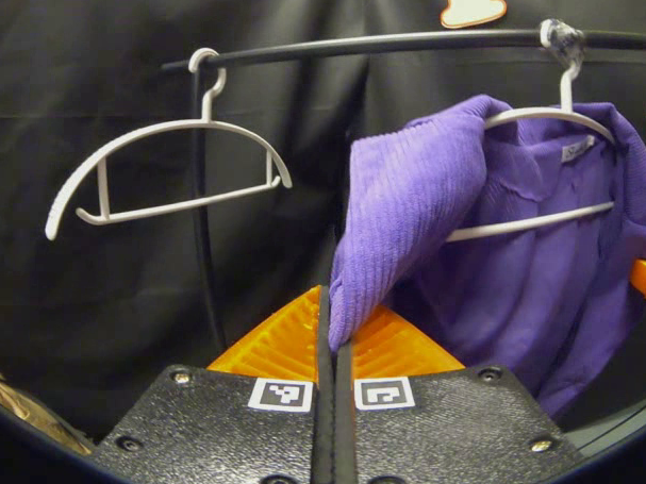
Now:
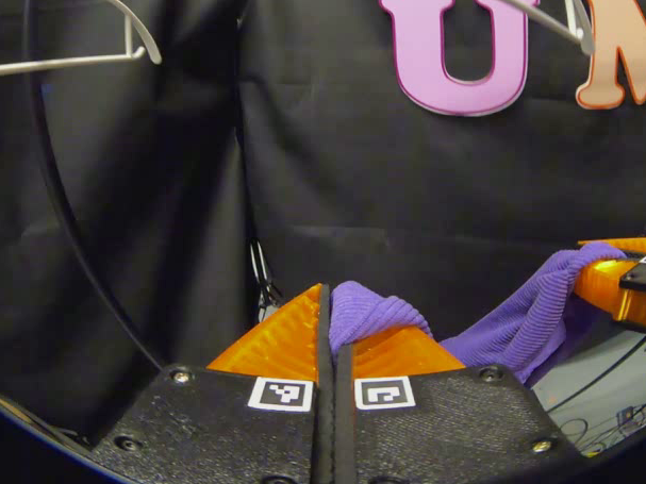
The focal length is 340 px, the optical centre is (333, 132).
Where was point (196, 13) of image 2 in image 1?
[314, 127]
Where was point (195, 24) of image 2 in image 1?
[312, 137]
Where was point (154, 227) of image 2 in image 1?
[256, 308]
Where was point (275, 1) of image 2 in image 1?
[383, 115]
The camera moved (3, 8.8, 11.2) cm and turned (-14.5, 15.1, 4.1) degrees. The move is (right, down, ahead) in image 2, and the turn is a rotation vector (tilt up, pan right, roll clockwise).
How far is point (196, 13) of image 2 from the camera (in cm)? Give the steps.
In image 1: (314, 127)
Lens distortion: too large to triangulate
Depth by eye ≈ 67.9 cm
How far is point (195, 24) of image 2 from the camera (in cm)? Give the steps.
In image 1: (312, 137)
Lens distortion: too large to triangulate
Depth by eye ≈ 68.1 cm
